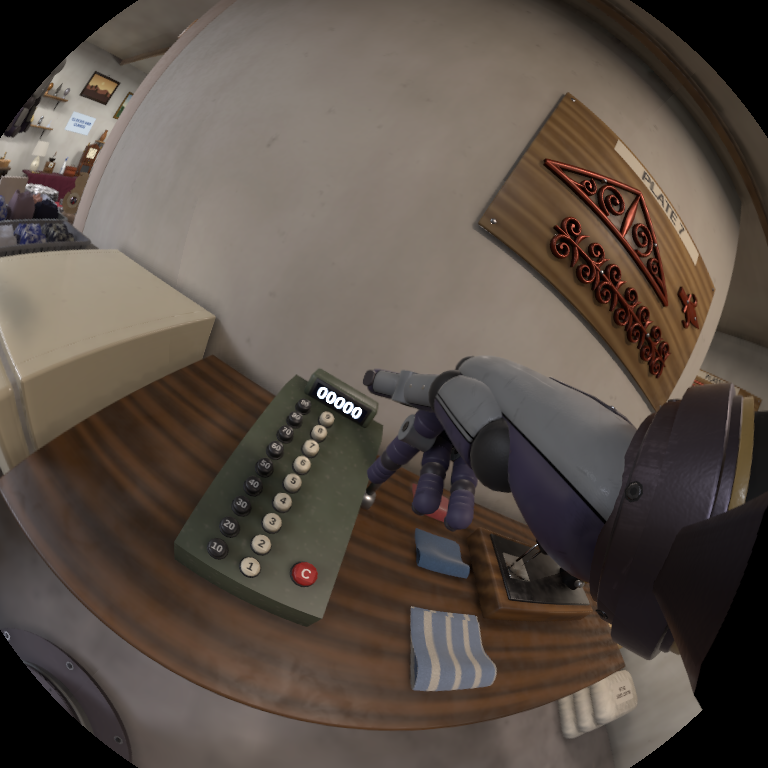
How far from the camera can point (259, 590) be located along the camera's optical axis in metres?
0.211

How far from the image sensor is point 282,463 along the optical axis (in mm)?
331

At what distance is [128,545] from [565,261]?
927 millimetres

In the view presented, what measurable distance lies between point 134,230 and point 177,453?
781 mm

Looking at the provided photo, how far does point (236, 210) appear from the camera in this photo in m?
0.514

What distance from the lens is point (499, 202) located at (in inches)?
18.73

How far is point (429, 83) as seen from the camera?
0.378 metres

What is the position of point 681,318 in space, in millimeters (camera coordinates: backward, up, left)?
(-502, 217, -984)

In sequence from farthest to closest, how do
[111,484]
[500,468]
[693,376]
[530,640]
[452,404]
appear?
[693,376] > [530,640] > [111,484] > [452,404] > [500,468]

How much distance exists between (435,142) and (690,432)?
2.305 ft

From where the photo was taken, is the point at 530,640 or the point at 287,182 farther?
the point at 287,182

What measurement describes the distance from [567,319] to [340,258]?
0.564m

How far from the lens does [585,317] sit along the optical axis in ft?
1.793

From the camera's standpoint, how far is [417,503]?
137 mm

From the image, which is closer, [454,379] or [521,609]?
[454,379]

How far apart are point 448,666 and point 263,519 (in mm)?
333

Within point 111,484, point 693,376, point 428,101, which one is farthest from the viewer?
point 693,376

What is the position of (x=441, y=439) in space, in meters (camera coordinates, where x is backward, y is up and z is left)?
(-0.166, -0.035, -0.036)

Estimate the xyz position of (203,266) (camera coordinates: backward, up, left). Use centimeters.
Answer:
(-56.2, 30.6, 47.0)

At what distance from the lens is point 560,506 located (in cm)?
4.7

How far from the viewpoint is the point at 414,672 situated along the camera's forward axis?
0.731 ft

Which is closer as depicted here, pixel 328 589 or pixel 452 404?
pixel 452 404
